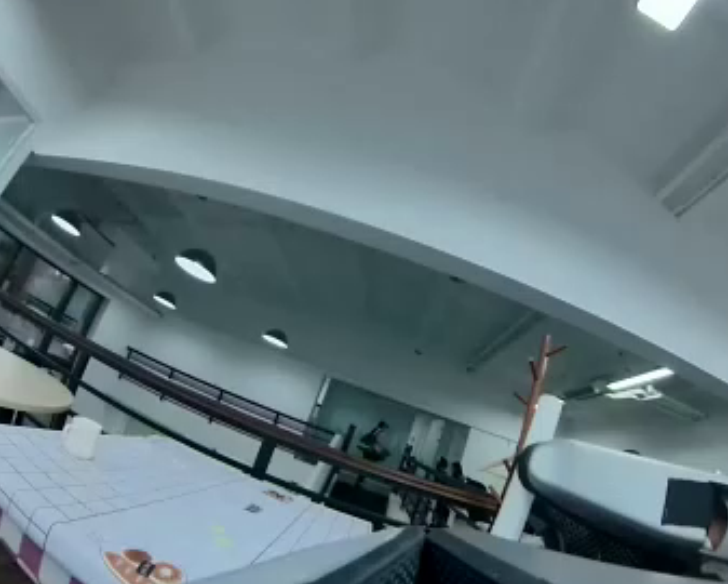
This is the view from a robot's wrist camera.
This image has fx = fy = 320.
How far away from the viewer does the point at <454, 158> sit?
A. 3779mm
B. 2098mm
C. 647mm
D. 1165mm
B
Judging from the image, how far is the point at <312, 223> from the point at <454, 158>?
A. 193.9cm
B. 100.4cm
B
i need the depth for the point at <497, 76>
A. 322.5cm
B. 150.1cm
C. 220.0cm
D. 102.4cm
C
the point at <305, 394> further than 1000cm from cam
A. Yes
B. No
B
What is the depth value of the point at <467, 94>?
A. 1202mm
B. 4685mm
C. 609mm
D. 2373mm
D
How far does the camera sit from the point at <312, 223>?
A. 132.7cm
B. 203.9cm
B
